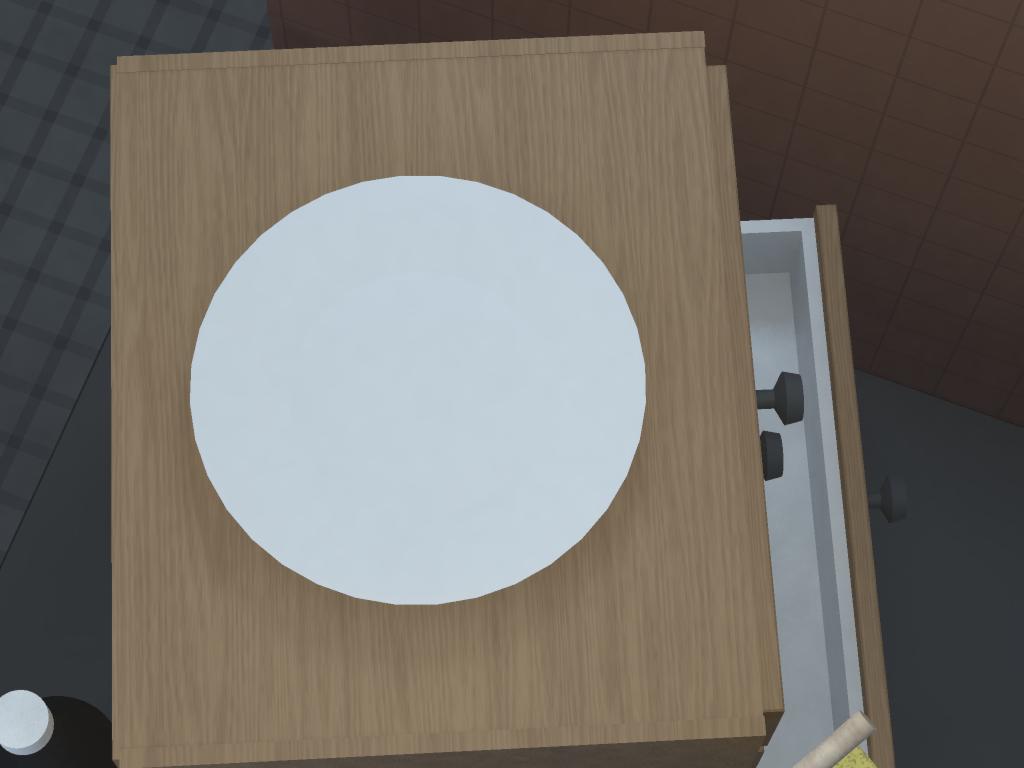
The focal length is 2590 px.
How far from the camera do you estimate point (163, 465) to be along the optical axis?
1.26m

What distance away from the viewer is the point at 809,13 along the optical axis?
62.25 inches

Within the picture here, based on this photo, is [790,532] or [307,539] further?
[790,532]

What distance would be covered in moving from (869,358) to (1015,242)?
0.29m

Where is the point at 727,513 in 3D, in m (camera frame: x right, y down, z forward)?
(0.105, 0.063, 1.259)

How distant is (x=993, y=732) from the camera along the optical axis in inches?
63.85

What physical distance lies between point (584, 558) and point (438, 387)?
0.11 meters

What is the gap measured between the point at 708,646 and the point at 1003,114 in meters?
0.52

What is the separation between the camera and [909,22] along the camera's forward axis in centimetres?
154.8

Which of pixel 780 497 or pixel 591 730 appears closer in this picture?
pixel 591 730

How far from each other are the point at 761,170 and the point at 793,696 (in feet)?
1.44

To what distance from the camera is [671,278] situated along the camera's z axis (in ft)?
4.27

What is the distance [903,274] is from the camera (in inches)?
73.81

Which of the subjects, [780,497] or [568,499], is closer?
[568,499]

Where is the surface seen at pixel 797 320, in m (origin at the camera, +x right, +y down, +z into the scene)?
(0.174, -0.039, 1.582)

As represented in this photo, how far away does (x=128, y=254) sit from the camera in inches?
51.24

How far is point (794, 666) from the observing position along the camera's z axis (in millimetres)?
1524

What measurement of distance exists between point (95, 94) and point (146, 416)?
3.979 ft

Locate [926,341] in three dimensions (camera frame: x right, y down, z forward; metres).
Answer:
(0.315, -0.032, 1.970)

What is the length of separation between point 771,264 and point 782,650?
240 mm

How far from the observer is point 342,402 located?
1.27 m
